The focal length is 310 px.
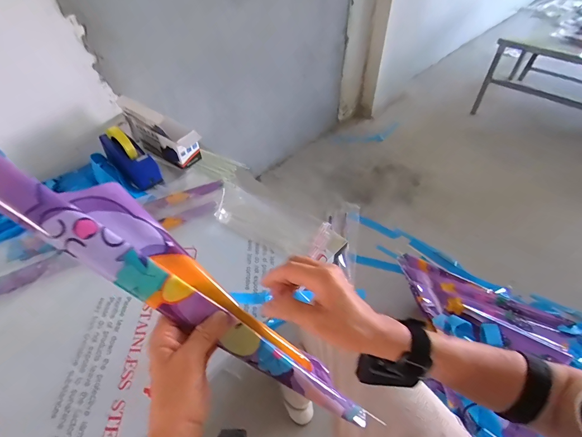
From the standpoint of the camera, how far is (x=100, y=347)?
60.0 centimetres

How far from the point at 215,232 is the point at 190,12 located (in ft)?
3.06

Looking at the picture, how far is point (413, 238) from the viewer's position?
1.29 meters

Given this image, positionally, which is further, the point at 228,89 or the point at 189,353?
the point at 228,89

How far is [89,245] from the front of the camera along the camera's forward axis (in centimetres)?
30.9

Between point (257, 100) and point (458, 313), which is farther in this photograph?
point (257, 100)

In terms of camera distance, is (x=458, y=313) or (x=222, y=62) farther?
(x=222, y=62)

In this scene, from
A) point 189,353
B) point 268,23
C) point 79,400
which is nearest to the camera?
point 189,353

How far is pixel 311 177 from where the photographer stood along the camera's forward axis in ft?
4.95

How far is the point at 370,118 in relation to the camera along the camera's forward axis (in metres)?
1.88

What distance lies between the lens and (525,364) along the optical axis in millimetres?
323

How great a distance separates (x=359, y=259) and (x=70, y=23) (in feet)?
3.77

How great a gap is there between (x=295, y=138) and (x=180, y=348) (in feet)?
4.71

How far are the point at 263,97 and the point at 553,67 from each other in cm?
150.4

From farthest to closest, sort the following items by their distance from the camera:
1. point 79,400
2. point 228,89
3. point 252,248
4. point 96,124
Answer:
point 228,89 → point 96,124 → point 252,248 → point 79,400

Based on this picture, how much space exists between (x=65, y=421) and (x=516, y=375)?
66.1cm

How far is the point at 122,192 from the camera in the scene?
360mm

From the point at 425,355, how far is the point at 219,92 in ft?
4.60

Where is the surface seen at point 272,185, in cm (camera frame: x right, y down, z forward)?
(-9.3, -16.5, 155.3)

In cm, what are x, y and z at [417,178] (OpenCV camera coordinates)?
(63.0, -19.9, 155.8)

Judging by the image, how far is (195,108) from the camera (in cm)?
145.6

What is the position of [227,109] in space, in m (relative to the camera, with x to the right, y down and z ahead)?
(-0.303, -0.518, 1.484)

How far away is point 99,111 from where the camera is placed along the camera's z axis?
94.0cm
